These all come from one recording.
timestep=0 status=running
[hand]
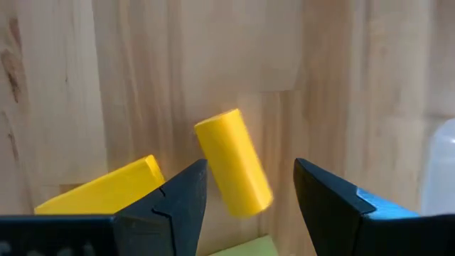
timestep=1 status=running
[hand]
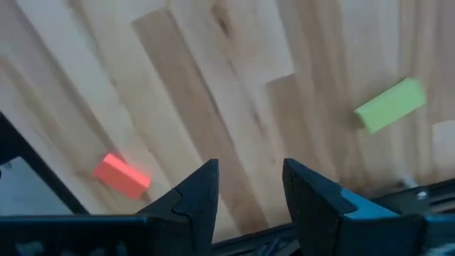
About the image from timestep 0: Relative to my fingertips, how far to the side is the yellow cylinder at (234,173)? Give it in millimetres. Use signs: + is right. -9
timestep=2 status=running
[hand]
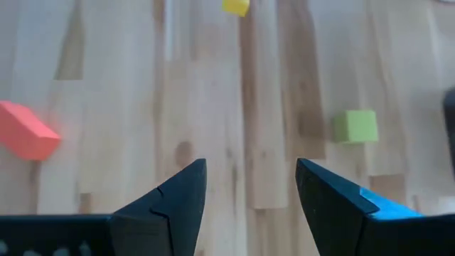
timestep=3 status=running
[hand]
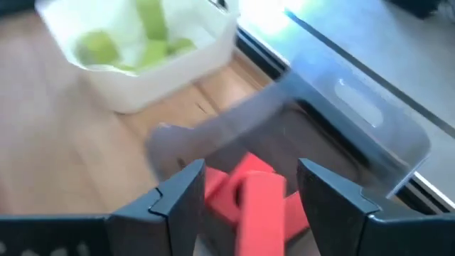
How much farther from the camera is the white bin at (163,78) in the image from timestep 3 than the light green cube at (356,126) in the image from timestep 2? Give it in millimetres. 48
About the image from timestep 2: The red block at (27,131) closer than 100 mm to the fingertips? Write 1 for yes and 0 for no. 0
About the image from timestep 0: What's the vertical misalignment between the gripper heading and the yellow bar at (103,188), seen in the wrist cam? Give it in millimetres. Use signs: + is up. -30
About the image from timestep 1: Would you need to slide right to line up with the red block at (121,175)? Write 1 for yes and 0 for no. 0
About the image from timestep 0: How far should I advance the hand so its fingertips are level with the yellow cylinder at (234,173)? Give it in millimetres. 14
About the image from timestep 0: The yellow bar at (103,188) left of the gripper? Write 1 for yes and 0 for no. 1
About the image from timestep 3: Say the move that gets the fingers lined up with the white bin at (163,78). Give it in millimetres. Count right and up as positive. -92, 15
